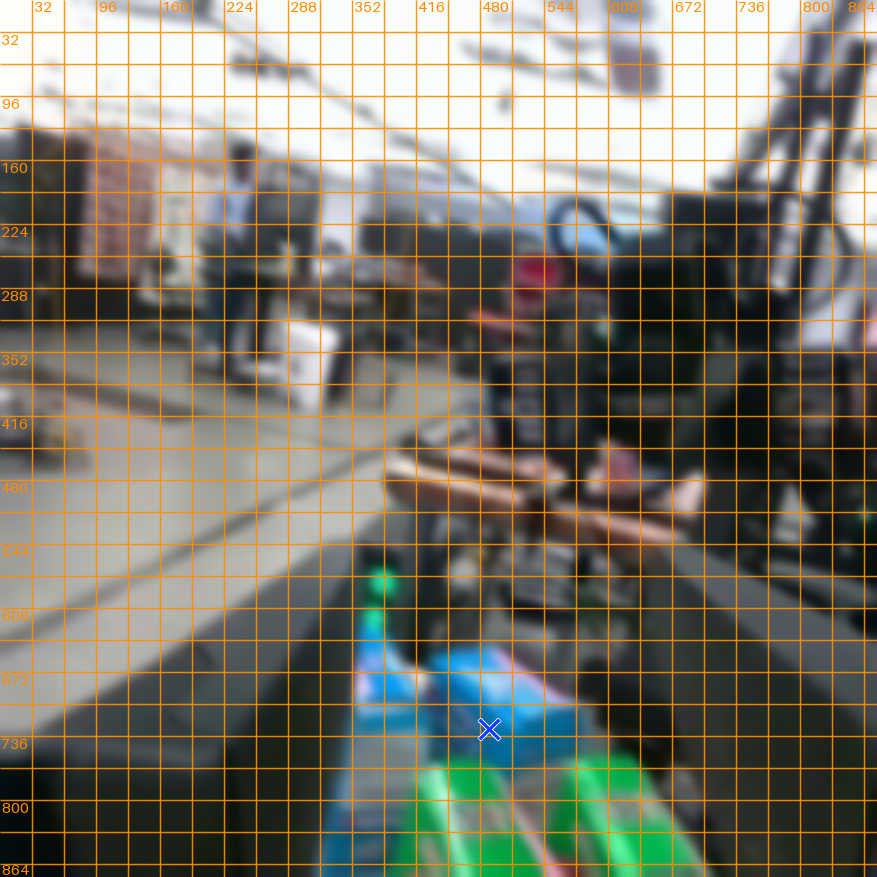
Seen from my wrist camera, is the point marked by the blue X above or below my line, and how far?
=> 196 mm down
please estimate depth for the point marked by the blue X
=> 369 mm
